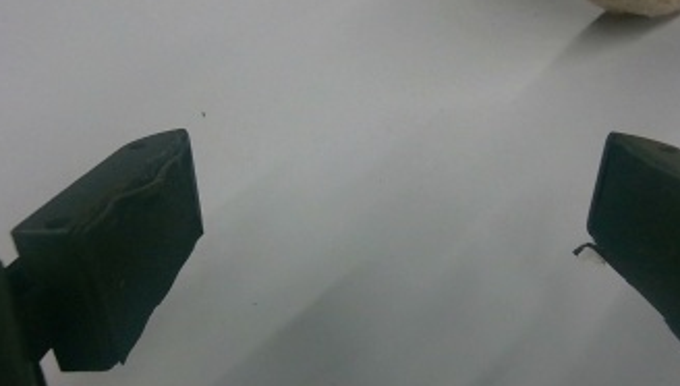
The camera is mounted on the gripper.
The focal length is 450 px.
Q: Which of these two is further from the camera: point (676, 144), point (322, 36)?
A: Farther: point (322, 36)
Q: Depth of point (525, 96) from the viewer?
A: I'd say 16.1 cm.
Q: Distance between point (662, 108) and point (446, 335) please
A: Roughly 11.4 cm in a straight line.
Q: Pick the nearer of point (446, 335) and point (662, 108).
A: It looks like point (446, 335) is nearer.
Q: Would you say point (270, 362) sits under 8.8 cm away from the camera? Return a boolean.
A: false
